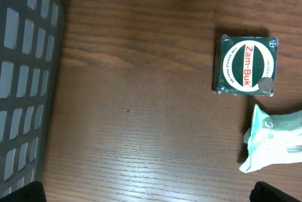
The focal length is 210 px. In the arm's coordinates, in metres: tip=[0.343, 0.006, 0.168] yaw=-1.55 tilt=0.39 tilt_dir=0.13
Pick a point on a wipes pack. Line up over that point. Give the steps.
Wipes pack: pixel (299, 134)
Where the gripper would land: (151, 135)
Offset right in the image ≈ 0.158 m
Offset up in the image ≈ 0.010 m
Image right, in the arm's axes = (cos(yaw), sin(yaw)) = (cos(-1.55), sin(-1.55)) = (0.021, -1.000)
Image up, in the arm's axes = (-sin(yaw), cos(yaw)) = (1.000, 0.021)
Move = offset right × image right + offset up × image up = 0.158 × (0.021, -1.000) + 0.010 × (1.000, 0.021) = (0.013, -0.158) m
New position = tip + move = (0.343, 0.006) + (0.013, -0.158) = (0.356, -0.152) m
Length of the move = √(0.013² + (-0.158)²) = 0.159 m
Lined up before moving (within 0.02 m)? 0.159 ≥ 0.02, so no
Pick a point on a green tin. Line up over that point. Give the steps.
Green tin: pixel (244, 65)
Where the gripper would land: (151, 135)
Offset right in the image ≈ 0.102 m
Offset up in the image ≈ 0.083 m
Image right, in the arm's axes = (cos(yaw), sin(yaw)) = (cos(-1.55), sin(-1.55)) = (0.021, -1.000)
Image up, in the arm's axes = (-sin(yaw), cos(yaw)) = (1.000, 0.021)
Move = offset right × image right + offset up × image up = 0.102 × (0.021, -1.000) + 0.083 × (1.000, 0.021) = (0.085, -0.100) m
New position = tip + move = (0.343, 0.006) + (0.085, -0.100) = (0.428, -0.094) m
Length of the move = √(0.085² + (-0.100)²) = 0.131 m
Lined up before moving (within 0.02 m)? 0.131 ≥ 0.02, so no
